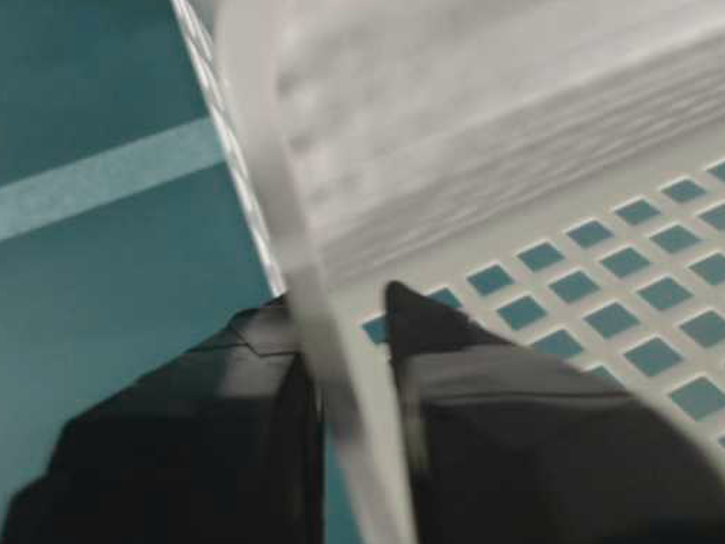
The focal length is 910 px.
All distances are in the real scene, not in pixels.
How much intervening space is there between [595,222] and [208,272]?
0.109m

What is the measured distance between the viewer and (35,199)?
20.3 centimetres

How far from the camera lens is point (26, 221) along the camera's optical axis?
0.204m

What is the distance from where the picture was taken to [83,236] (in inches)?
8.35

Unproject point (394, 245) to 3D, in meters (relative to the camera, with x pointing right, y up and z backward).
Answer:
(0.009, 0.007, -0.250)

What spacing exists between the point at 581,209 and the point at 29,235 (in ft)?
0.486

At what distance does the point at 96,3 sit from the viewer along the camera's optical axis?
0.624 ft

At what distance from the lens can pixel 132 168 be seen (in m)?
0.210

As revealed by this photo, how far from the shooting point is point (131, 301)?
0.740ft

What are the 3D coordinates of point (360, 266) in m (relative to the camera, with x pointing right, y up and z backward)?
(-0.001, 0.001, -0.248)

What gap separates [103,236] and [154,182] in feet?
0.057

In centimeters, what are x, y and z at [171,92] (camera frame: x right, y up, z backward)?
(-4.3, 4.1, -20.6)

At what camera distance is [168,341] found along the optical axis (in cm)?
23.5

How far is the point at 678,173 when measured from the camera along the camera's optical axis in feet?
0.874

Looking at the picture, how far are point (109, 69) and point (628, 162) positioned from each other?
153 millimetres

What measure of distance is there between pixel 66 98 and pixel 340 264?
8.3 centimetres

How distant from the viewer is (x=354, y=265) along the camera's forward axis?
0.810 ft

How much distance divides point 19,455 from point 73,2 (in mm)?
115
